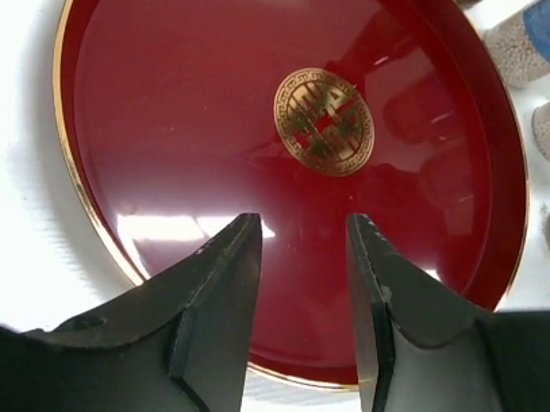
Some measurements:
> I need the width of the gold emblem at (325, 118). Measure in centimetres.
7.1 cm
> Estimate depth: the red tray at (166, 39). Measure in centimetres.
28.4 cm
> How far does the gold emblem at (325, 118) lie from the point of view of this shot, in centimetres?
32.2 cm
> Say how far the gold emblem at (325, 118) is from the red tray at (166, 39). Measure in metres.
0.102 m
